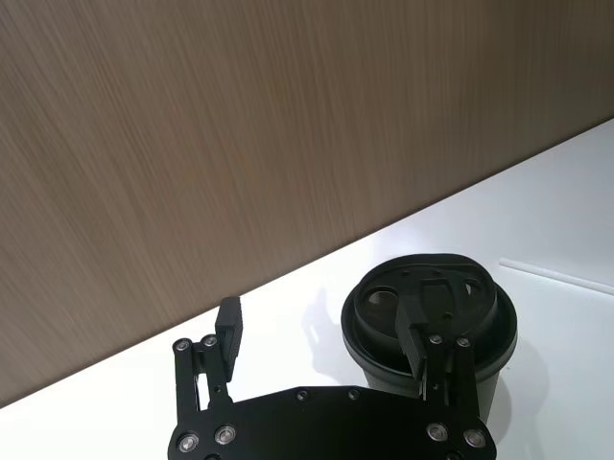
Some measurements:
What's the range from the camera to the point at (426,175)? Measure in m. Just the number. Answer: 0.477
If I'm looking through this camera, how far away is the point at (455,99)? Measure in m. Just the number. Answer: 0.451
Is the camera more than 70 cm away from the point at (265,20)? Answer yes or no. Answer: no
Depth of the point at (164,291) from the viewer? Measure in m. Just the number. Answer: 0.380
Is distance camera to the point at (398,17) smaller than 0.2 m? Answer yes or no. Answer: no
